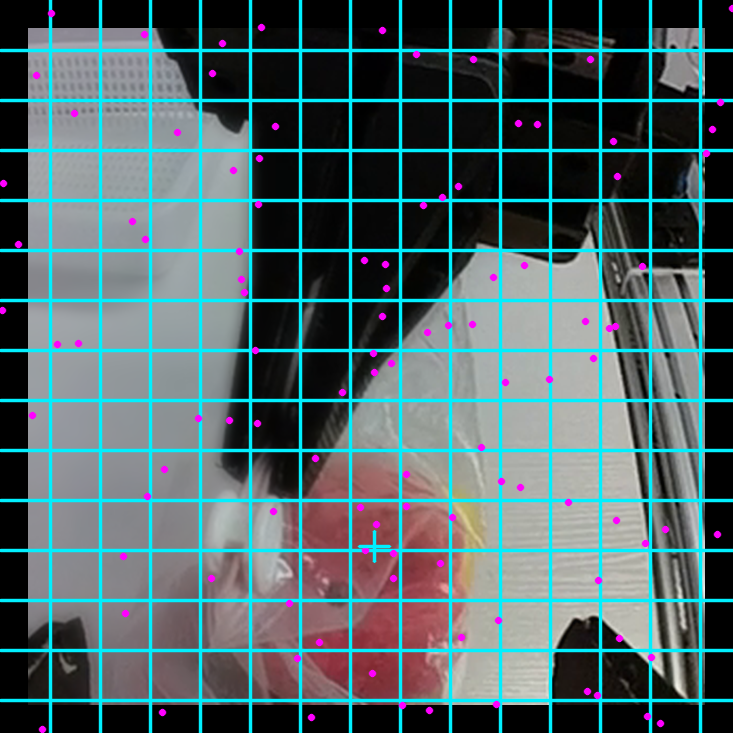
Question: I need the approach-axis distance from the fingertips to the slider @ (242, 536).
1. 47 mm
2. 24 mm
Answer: 2

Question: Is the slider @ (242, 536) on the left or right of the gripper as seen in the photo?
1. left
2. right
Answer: 1

